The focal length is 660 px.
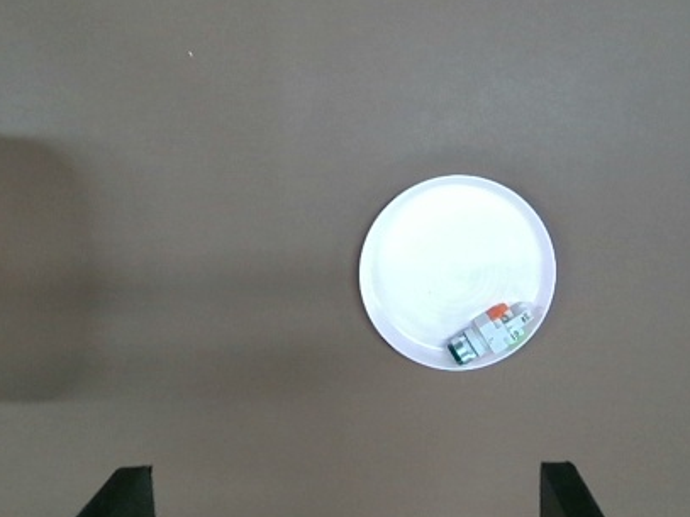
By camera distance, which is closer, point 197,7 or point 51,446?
point 197,7

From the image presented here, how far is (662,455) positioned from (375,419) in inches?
11.36

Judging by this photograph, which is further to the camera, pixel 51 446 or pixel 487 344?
pixel 51 446

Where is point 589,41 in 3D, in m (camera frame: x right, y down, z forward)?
(0.229, -0.204, 0.593)

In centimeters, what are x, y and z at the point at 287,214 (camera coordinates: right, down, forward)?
(-5.4, -4.2, 63.0)

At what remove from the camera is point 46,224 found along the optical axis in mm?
645

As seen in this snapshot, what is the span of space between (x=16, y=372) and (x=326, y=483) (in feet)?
1.061

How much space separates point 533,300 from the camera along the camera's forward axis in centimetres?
61.6

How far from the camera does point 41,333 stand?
25.93 inches

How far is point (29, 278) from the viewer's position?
0.652 metres

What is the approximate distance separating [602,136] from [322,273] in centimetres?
29.7

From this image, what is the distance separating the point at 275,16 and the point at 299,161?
0.137 m

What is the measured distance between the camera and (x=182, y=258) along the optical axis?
2.105 ft

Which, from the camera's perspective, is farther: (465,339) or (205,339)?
(205,339)

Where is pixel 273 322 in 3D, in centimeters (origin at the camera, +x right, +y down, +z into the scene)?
(-6.8, 6.2, 64.4)

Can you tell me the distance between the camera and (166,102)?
0.624 metres

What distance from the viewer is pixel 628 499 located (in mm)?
645

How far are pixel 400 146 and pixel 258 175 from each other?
0.451 ft

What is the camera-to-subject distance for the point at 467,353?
60.7 cm

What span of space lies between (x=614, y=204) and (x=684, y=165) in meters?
0.076

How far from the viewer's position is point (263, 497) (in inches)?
26.24
